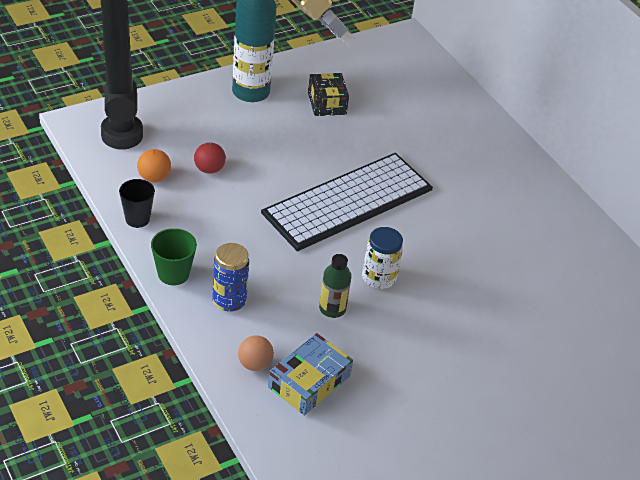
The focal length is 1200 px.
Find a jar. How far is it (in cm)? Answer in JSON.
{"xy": [230, 277], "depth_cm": 221.6}
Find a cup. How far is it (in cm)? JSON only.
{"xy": [173, 255], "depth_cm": 235.3}
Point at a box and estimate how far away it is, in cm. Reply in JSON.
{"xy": [310, 373], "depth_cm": 214.1}
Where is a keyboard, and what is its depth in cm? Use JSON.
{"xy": [345, 201], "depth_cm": 251.3}
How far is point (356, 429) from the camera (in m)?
2.124
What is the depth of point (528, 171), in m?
2.661
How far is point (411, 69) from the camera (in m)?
2.887
